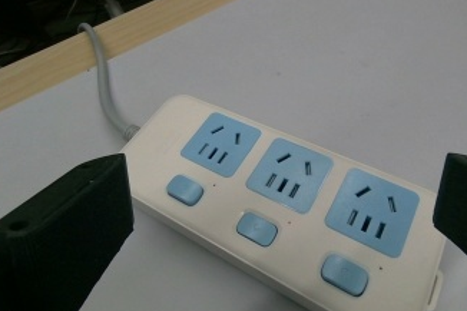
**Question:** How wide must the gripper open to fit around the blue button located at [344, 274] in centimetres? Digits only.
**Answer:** 1.2

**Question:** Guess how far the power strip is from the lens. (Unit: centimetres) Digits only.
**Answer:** 14.1

